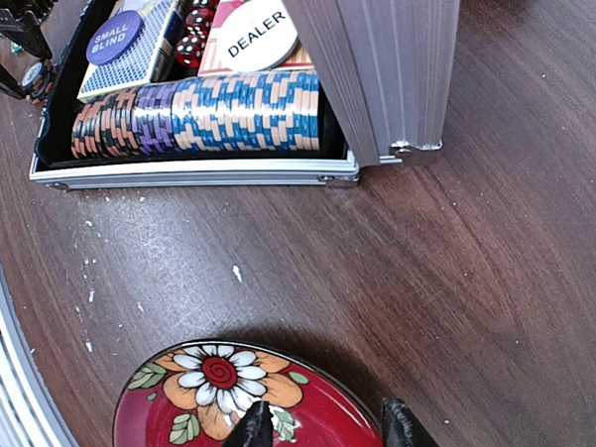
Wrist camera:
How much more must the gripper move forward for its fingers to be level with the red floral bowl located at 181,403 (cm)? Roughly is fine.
Approximately 4cm.
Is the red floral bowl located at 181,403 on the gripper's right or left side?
Left.
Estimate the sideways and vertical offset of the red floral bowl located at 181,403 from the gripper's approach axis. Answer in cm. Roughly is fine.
8cm left / 6cm down.
